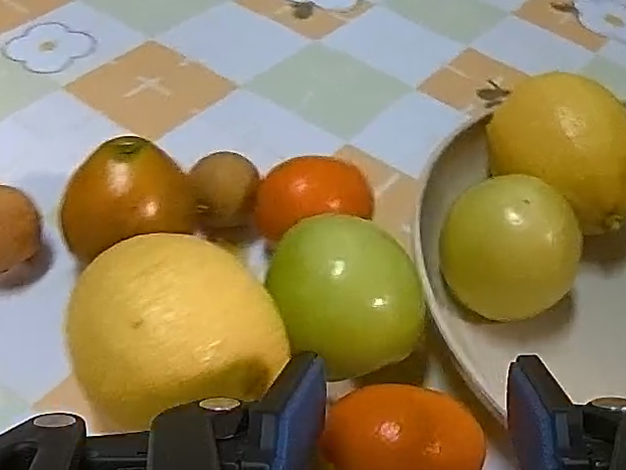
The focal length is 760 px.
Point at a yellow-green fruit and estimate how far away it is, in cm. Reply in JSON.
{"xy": [511, 249], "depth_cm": 23.2}
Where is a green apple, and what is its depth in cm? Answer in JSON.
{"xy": [346, 284], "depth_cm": 20.3}
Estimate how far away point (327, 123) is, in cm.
31.3
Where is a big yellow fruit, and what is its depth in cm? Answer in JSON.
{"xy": [175, 324], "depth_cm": 16.4}
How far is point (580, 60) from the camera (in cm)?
40.0
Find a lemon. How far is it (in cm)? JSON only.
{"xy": [567, 148], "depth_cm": 25.8}
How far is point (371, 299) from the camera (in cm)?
20.4
